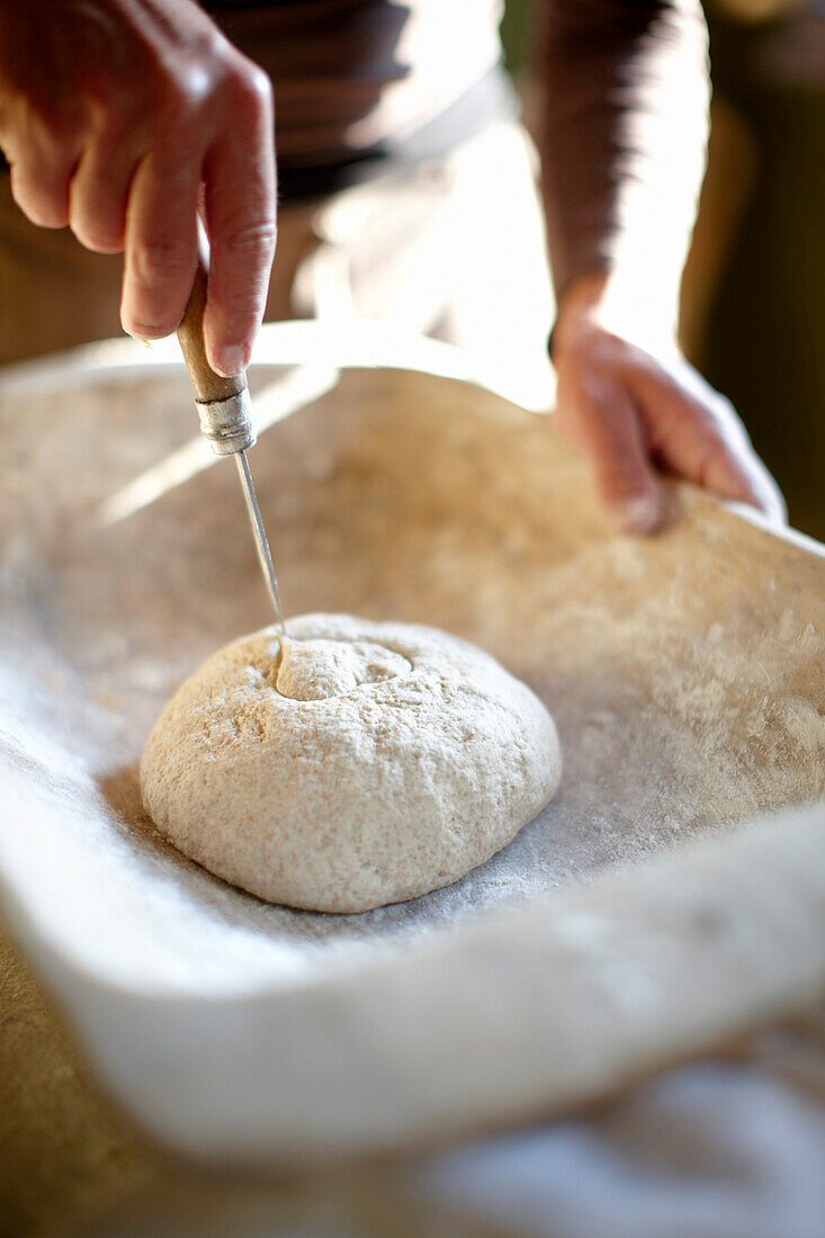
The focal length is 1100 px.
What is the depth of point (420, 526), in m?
0.633
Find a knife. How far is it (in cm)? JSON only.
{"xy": [225, 413], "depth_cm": 43.9}
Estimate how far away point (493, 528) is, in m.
0.605
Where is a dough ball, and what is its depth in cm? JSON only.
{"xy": [348, 763], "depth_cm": 42.3}
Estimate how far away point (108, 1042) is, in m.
0.287
